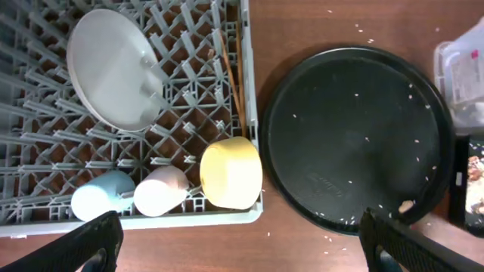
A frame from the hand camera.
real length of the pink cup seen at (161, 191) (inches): 3.8
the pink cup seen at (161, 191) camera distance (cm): 36.9
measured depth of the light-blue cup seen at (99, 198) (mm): 365
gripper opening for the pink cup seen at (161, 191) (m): 0.065
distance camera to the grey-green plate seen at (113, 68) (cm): 39.0
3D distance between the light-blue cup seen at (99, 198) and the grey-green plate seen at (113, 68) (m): 0.203
